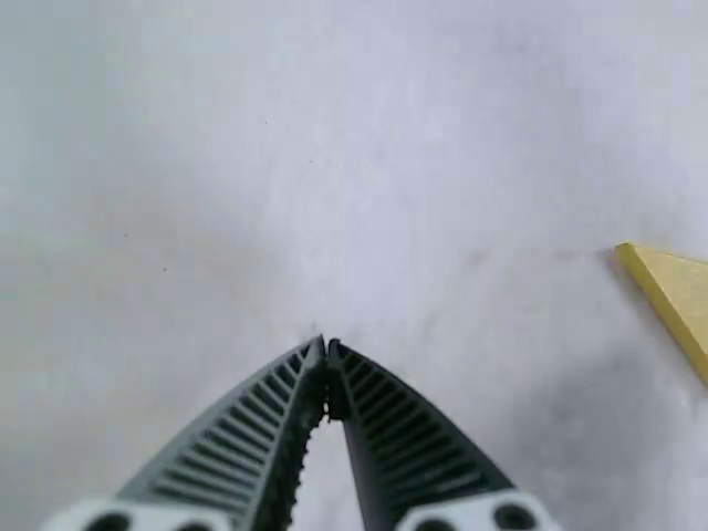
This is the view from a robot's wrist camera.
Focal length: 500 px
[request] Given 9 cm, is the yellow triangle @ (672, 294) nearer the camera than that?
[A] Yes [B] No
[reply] B
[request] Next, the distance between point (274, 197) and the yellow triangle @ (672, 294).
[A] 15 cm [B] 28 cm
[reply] A
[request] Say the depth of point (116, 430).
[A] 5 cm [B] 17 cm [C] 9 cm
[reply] B
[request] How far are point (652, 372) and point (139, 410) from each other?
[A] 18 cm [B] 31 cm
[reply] A
